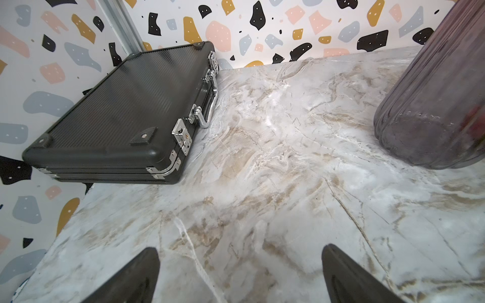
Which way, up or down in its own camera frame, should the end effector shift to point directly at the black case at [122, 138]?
Up
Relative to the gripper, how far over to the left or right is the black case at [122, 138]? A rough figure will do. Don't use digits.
Left: one hundred forty-two millimetres
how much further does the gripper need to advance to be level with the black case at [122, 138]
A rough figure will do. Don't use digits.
One hundred thirty-two millimetres
